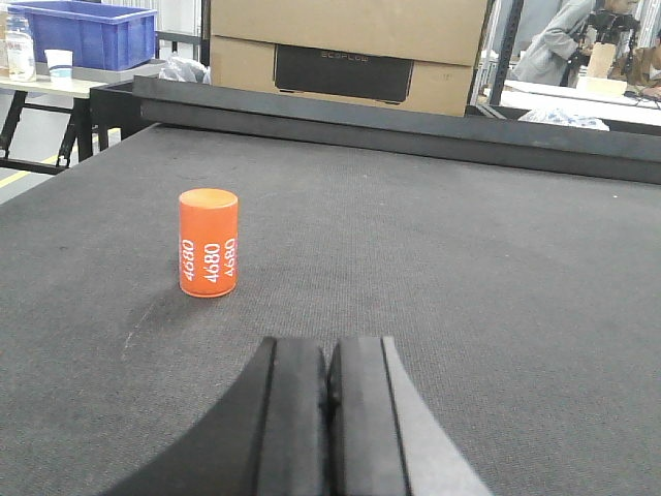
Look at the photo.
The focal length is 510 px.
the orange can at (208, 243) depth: 15.7 inches
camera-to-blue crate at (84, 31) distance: 59.2 inches
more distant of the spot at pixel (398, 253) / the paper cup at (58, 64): the paper cup at (58, 64)
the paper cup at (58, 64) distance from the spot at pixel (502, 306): 56.7 inches
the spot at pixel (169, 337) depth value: 14.4 inches
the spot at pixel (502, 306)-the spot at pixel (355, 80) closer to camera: the spot at pixel (502, 306)
